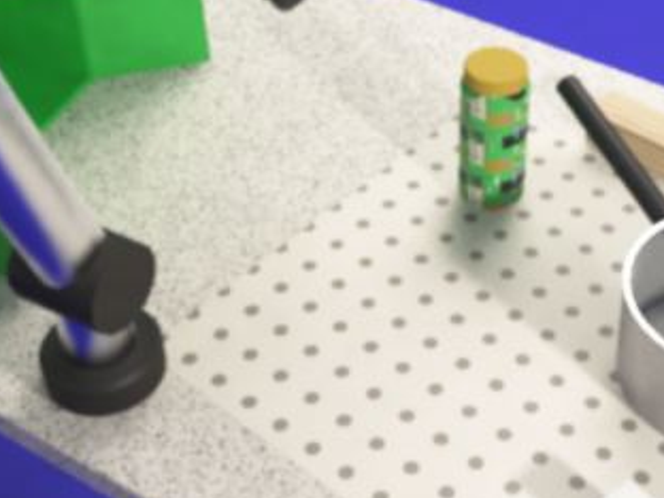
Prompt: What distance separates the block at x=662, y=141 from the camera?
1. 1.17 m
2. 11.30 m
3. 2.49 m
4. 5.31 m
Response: 1

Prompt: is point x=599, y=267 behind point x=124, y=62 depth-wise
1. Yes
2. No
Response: 2

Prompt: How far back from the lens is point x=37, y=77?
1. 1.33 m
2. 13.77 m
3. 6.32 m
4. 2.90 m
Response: 1

